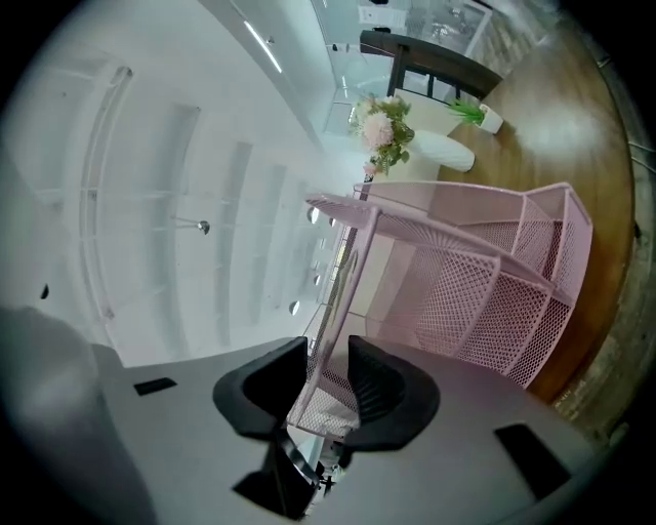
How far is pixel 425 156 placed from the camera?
321 millimetres

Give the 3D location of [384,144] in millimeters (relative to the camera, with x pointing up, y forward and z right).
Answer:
(267, 295, 135)

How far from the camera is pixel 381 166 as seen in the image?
0.362m

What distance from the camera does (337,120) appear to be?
2.565 m

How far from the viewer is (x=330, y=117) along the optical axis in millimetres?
2574

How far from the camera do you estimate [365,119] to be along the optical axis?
10.83 inches

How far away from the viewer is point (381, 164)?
35.5cm

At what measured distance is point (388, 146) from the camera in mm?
308

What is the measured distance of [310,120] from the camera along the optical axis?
1.908 metres

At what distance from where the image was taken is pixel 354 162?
2823 millimetres
